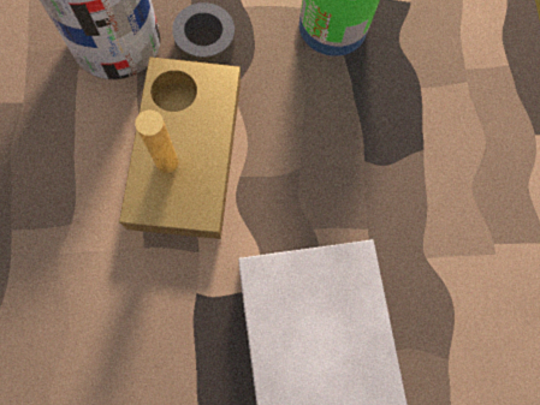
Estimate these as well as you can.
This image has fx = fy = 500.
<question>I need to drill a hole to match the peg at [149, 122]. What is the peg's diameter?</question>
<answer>1.7 centimetres</answer>
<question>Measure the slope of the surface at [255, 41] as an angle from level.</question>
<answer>0°</answer>
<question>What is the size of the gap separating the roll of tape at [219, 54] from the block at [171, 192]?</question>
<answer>0.9 centimetres</answer>
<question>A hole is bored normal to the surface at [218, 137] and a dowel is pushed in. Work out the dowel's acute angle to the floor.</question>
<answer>90°</answer>
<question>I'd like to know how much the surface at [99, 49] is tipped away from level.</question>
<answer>90°</answer>
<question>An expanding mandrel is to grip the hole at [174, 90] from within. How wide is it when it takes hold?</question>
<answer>3.6 centimetres</answer>
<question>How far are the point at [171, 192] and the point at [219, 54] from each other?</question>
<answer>12.6 centimetres</answer>
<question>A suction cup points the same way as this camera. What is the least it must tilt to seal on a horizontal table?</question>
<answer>16°</answer>
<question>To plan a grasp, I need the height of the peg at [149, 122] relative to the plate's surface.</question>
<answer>6.9 centimetres</answer>
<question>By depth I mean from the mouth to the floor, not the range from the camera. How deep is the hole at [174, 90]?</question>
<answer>2.1 centimetres</answer>
